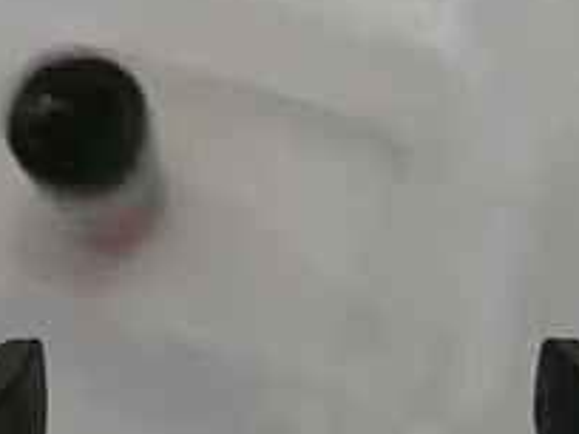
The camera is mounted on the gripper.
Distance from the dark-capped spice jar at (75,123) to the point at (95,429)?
143 mm.
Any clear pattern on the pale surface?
No, it looks plain and whitish, with only soft, blurry shading and ridges.
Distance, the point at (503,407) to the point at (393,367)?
47 mm.
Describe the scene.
A small container with a round black cap stands at the left of a pale, whitish tray or bin with rounded corners. The image is quite blurry, and the rest of the tray looks empty. Dark gripper tips show at the lower left and lower right edges.
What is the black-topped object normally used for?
It looks like a small capped jar or bottle, which is normally used to store something such as spices.
